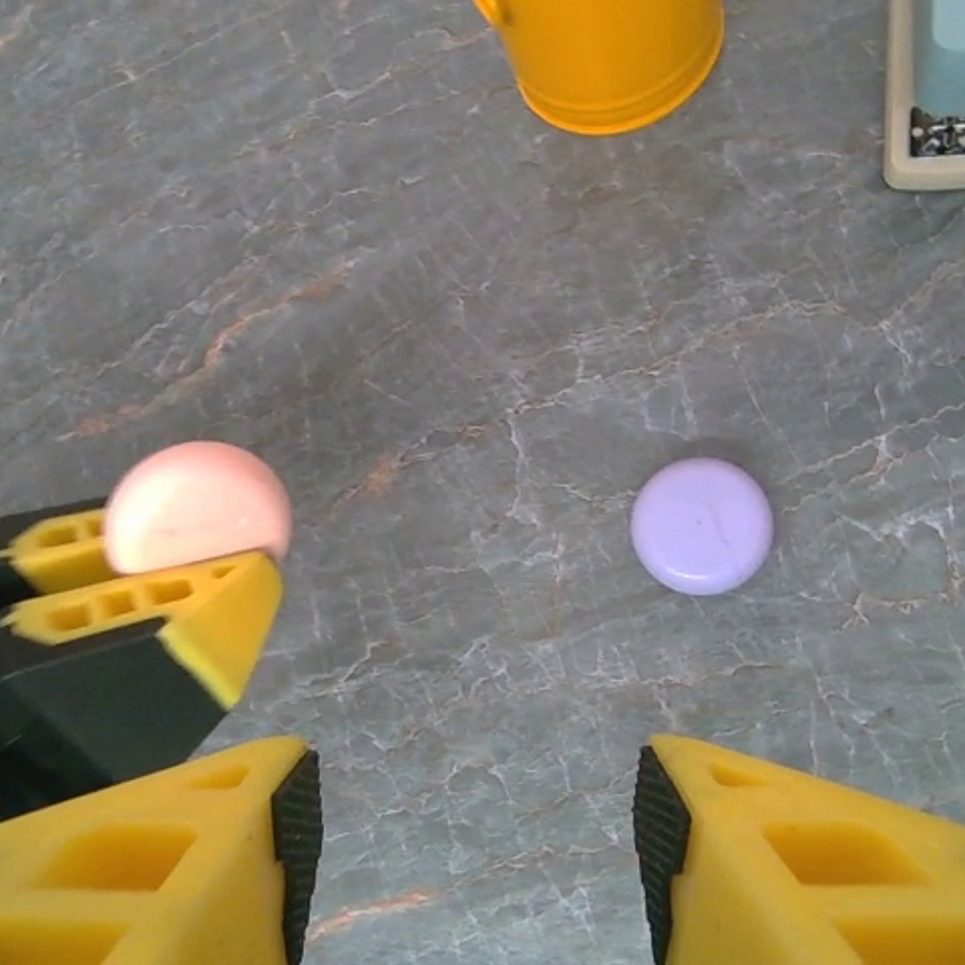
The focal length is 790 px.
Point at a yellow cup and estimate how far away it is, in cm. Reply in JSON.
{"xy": [602, 65], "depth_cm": 30.0}
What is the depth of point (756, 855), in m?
0.064
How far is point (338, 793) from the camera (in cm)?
31.7
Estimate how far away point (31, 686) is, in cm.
17.6
